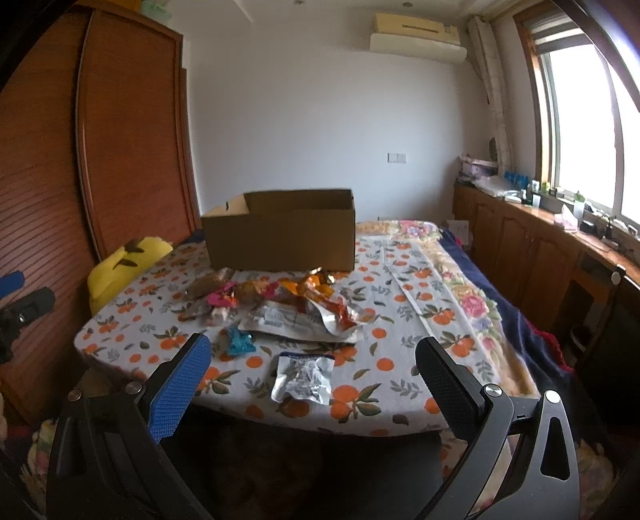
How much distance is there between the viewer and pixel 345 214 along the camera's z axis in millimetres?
420

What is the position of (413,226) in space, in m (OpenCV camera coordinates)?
(0.609, -0.238, 1.411)

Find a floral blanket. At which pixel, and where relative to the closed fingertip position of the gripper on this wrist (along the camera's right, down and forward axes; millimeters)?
(480, 305), offset (588, 105, 590)

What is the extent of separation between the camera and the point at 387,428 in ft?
0.660

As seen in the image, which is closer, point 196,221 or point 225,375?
point 225,375

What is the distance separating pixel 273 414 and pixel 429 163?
2.307 m

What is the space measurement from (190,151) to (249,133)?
644 mm

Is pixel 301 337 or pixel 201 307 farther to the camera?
pixel 201 307

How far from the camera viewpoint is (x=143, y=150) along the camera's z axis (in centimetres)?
85.4

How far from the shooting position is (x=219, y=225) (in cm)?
45.4

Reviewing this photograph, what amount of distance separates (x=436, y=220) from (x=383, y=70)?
1.511 m

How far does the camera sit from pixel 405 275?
44.9 cm

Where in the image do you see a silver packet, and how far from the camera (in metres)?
(304, 378), 0.239 metres

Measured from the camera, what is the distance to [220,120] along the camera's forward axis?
192.9cm

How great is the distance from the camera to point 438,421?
0.194 metres

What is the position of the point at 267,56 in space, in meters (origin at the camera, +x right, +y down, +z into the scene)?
(-0.416, -1.899, 1.618)

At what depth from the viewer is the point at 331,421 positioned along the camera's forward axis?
209 millimetres

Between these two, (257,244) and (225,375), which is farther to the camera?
(257,244)

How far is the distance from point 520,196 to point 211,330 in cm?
190.3

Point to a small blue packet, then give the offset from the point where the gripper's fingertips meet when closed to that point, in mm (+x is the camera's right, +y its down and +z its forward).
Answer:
(240, 341), offset (-93, 60, 162)
